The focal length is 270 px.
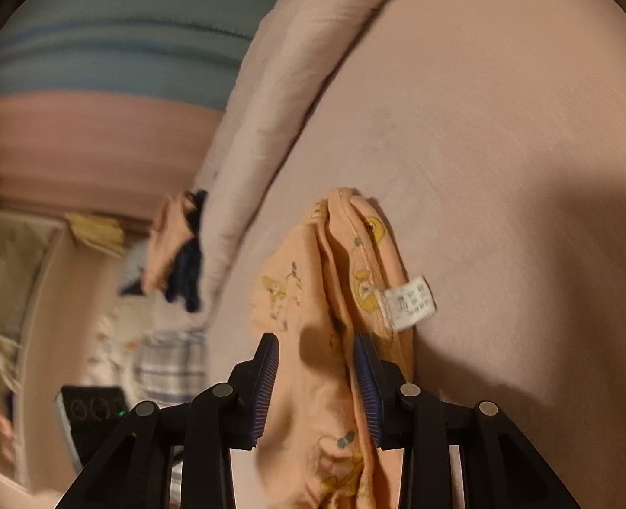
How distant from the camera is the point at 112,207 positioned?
851 mm

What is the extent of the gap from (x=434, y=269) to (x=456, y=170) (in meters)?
0.039

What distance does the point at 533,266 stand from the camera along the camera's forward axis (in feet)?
0.188

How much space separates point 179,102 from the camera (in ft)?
2.151

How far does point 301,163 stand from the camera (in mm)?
205

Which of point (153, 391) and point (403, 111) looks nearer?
point (403, 111)

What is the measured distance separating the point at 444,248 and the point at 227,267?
0.351 m

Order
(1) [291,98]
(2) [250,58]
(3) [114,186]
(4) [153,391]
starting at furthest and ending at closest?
1. (3) [114,186]
2. (4) [153,391]
3. (2) [250,58]
4. (1) [291,98]

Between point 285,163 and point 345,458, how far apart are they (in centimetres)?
23.0

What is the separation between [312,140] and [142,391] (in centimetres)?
75.0

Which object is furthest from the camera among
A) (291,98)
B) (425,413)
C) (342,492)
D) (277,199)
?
(277,199)

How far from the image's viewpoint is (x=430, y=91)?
0.096 metres

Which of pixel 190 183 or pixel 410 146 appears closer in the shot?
pixel 410 146

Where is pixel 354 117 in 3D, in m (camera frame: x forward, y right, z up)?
(0.147, 0.025, 0.085)

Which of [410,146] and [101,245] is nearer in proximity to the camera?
[410,146]

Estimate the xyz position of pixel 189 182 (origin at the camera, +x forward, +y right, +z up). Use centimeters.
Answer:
(88.9, -45.8, 27.6)

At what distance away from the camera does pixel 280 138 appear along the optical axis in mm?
216

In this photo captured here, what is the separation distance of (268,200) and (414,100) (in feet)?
0.609

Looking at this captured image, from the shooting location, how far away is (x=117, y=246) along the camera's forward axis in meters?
0.914

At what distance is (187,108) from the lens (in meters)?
0.679

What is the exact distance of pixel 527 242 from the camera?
0.060 m

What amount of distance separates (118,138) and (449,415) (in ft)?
3.397

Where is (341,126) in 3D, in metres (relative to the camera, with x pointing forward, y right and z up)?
(0.158, 0.018, 0.084)
